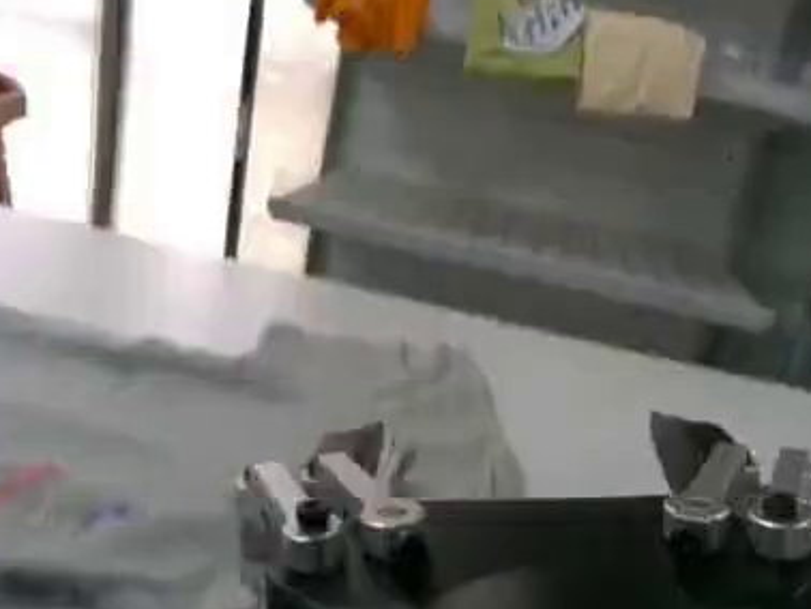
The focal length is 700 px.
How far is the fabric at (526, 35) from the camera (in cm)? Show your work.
Actual span ≈ 17.8 cm
Opposite edges: (471, 28), (581, 43)
Span in the image = sqrt((581 - 471)^2 + (43 - 28)^2) = 111 px
Depth = focal length * actual span / span in the image = 700 * 17.8 / 111 = 112.3 cm
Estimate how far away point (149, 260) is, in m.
0.63
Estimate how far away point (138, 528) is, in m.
0.32
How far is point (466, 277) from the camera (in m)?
1.58
